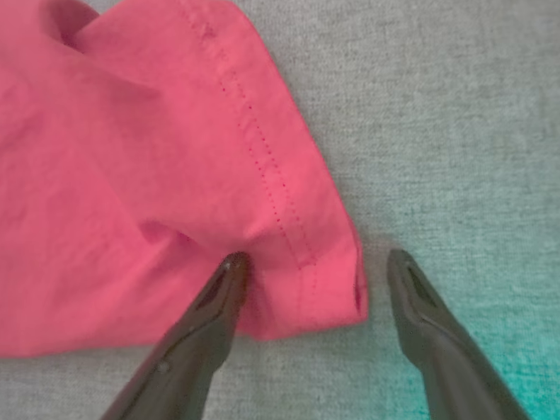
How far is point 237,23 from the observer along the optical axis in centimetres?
11.7

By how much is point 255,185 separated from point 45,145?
0.079 metres

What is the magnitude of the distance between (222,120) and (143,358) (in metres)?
0.078

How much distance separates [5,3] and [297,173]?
0.128 m

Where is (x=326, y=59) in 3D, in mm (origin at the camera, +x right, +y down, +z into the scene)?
(15, -49, 116)

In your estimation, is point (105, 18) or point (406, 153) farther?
point (105, 18)

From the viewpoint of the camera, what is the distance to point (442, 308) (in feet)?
0.253

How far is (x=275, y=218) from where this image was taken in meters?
0.096

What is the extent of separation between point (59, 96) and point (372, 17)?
0.337 ft

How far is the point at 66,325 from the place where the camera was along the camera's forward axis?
108 millimetres

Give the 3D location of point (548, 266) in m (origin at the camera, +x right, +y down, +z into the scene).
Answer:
(0.067, 0.014, 0.080)

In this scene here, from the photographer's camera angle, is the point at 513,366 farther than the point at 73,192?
No

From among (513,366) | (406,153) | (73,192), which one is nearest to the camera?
(513,366)

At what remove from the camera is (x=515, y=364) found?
0.254ft

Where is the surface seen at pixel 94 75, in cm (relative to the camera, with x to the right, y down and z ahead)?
(-5.7, -4.1, 11.4)

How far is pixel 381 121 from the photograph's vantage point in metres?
0.104

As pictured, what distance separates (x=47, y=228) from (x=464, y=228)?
0.126 metres

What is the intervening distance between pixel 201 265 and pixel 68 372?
6.3 centimetres

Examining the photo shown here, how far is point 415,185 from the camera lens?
0.096m

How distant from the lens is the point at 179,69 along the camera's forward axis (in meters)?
0.118

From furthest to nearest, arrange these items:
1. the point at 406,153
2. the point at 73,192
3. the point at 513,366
the point at 73,192, the point at 406,153, the point at 513,366

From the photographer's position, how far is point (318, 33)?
0.395 ft

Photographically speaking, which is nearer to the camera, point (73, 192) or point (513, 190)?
point (513, 190)
